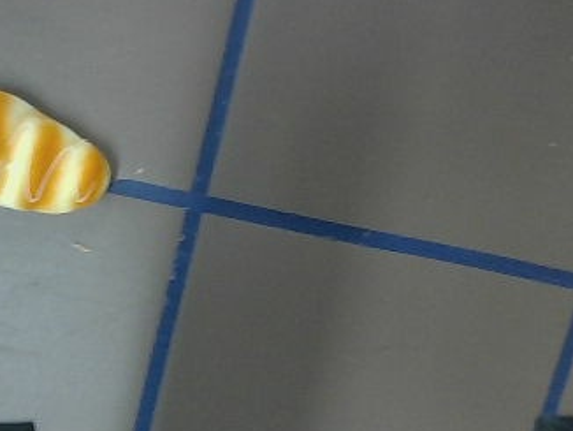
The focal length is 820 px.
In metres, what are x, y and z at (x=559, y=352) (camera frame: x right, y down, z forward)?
(0.162, 0.082, 0.500)

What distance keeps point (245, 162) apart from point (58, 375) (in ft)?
0.53

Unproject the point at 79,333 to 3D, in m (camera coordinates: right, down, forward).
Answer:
(-0.118, 0.067, 0.460)

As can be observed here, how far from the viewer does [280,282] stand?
0.47 metres

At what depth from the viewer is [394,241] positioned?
47.6cm

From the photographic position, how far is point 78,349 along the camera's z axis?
461mm

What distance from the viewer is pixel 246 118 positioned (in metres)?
0.45

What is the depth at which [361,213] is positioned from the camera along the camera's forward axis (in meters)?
0.47

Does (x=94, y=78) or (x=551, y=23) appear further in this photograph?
(x=551, y=23)

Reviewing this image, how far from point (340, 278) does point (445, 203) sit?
7.4 centimetres

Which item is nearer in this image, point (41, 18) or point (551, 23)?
point (41, 18)

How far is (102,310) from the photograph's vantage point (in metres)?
0.46

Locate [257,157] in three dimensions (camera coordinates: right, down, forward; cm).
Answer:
(-1.6, -3.2, 45.8)

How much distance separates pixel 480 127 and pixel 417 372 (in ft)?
0.48

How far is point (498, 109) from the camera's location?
1.548 feet

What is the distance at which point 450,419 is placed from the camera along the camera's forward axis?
498 mm

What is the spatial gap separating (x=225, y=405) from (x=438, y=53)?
0.765 ft

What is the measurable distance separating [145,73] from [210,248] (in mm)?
103

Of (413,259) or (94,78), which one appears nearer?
(94,78)

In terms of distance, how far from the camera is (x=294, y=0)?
0.45m

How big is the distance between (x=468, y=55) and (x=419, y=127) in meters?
0.05
